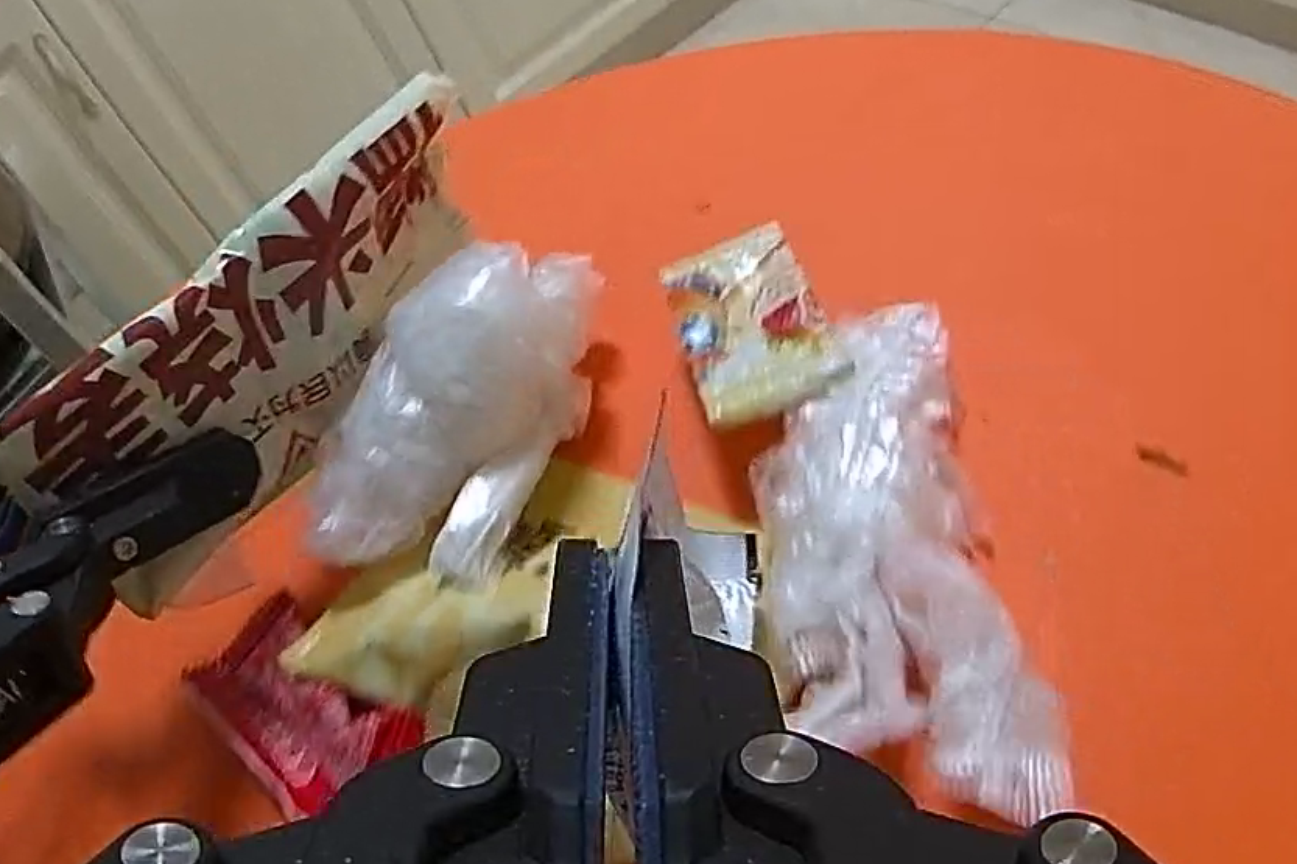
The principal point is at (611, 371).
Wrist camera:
- Find the red wrapper in the camera frame (x right, y down, z forward) and report its coordinates in mm.
= -68, 83, 189
- so where's the small yellow snack packet relative to the camera? x, y, z please, in mm, axes x right, y down, z forward.
= 33, -2, 207
